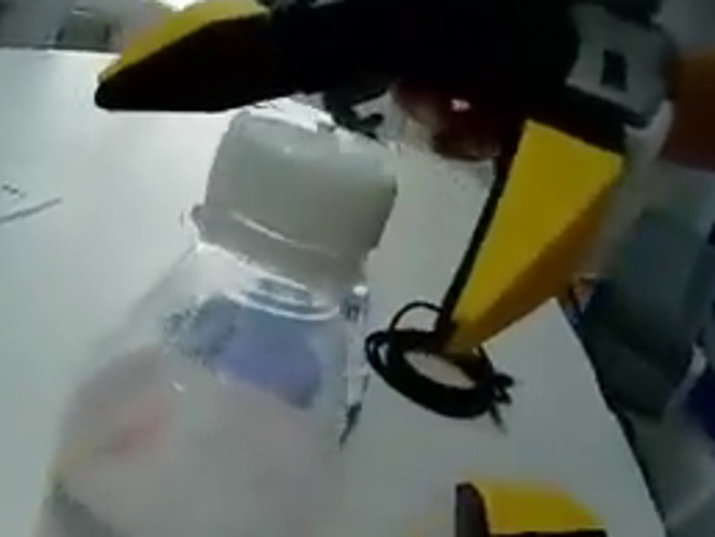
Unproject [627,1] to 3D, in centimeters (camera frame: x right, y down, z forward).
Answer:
(8.7, -7.4, 15.0)

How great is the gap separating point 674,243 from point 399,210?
5.737ft

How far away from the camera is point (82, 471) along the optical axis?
3.88 inches

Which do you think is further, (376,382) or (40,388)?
(376,382)

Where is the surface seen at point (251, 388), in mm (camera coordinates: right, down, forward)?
(-17, 20, 96)

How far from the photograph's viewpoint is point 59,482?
4.10 inches

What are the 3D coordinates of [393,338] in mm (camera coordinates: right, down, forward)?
(30, 55, 470)

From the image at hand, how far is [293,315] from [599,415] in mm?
522

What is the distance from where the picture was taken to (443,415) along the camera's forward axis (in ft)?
1.348

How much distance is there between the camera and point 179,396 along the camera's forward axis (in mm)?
94

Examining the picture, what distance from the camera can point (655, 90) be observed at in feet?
0.448

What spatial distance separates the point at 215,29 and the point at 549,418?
1.461ft

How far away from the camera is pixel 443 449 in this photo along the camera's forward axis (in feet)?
1.214

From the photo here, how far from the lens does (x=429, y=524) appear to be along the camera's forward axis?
29.7 centimetres

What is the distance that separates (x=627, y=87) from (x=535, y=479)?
315 millimetres

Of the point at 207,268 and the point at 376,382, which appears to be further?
the point at 376,382

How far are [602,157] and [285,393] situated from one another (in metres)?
0.085

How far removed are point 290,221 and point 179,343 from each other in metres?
0.028

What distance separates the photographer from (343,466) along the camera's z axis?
312 mm

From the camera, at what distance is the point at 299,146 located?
0.298ft

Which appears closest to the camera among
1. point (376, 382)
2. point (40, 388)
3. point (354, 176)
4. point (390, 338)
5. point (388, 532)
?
point (354, 176)

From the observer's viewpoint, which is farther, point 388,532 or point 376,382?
point 376,382

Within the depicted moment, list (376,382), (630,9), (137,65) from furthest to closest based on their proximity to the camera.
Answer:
1. (376,382)
2. (630,9)
3. (137,65)
